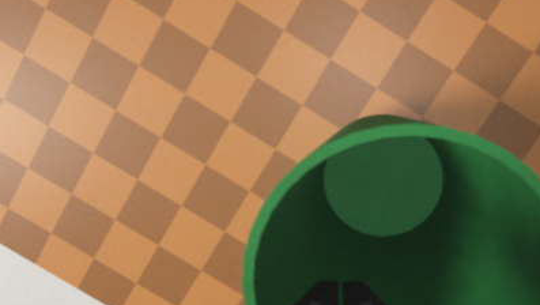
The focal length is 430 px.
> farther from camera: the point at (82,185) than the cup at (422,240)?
yes
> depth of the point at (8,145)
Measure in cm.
Seen from the camera, the point at (8,145) lies at a depth of 23.1 centimetres.
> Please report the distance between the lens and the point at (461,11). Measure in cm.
From the lens, the point at (461,11) is about 17.5 centimetres away.
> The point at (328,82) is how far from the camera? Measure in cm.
Seen from the camera, the point at (328,82) lies at a depth of 19.4 centimetres.
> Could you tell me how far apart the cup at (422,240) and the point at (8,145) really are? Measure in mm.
distance from the cup at (422,240) to the point at (8,145) is roughly 204 millimetres
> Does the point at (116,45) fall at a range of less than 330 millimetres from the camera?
yes
